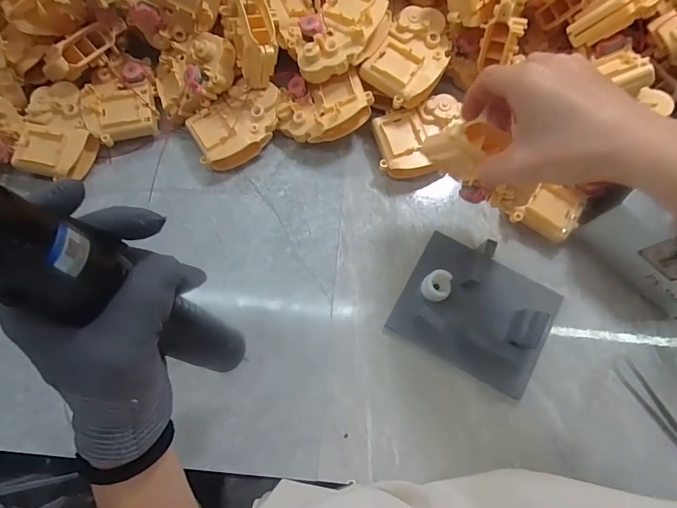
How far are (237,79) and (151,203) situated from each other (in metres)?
0.154

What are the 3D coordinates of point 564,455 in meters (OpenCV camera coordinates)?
(0.201, 0.179, 0.363)

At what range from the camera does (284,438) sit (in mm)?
366

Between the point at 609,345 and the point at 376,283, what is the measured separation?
8.94 inches

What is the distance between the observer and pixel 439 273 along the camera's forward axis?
36.9 centimetres

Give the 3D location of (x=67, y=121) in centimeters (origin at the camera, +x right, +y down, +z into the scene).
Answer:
(-27.7, -13.6, 42.0)

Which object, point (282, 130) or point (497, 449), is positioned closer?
point (497, 449)

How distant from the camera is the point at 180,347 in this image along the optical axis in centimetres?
26.6

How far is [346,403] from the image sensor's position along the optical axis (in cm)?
37.5

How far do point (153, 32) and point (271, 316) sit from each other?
0.309 meters

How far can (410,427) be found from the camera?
36.9 centimetres

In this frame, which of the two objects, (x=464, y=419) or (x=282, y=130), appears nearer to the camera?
(x=464, y=419)

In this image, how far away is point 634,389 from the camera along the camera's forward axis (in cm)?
37.7

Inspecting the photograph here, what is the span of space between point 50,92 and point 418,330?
0.445m

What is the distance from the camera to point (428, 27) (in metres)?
0.408

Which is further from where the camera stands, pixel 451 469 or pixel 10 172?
pixel 10 172

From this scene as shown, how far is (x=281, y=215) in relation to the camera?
1.379 feet

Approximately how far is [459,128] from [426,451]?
0.900 ft

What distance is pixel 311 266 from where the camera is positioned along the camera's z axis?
1.342 feet

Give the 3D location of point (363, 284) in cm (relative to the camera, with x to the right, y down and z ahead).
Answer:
(2.5, 3.0, 40.3)

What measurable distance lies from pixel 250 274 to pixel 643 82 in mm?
395
